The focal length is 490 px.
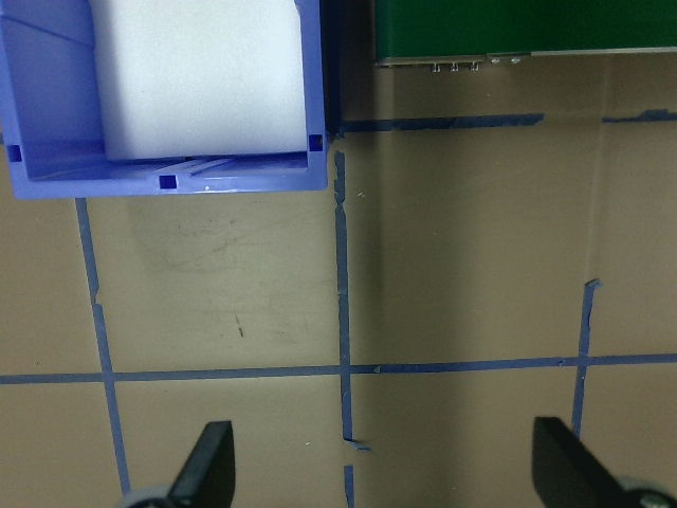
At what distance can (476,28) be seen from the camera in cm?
35.1

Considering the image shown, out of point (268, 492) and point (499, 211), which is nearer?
point (499, 211)

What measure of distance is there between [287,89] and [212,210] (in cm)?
13.4

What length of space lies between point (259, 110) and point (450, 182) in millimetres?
180

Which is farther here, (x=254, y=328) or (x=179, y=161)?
(x=254, y=328)

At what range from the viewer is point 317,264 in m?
0.468

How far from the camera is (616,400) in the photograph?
50.2 centimetres

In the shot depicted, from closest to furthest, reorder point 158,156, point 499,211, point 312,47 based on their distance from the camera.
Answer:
point 312,47
point 158,156
point 499,211

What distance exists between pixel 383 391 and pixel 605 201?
280 millimetres

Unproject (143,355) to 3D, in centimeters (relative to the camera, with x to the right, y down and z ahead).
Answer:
(-20.2, 10.2, 49.5)

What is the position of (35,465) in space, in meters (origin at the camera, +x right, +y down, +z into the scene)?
(-0.335, 0.229, 0.530)

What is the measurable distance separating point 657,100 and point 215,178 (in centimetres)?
38.5

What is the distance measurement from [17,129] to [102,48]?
117 mm

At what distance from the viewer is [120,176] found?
1.067 feet

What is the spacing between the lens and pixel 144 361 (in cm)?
49.7

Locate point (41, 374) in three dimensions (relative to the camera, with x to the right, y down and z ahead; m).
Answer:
(-0.310, 0.123, 0.502)

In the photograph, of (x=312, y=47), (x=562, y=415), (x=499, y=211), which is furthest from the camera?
(x=562, y=415)

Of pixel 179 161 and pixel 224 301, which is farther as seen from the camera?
pixel 224 301

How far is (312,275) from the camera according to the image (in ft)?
1.546

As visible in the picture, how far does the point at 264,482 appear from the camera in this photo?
532mm

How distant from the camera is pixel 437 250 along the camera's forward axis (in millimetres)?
463

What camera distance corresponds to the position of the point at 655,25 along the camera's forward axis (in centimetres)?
35.0

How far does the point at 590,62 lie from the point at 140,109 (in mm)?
381
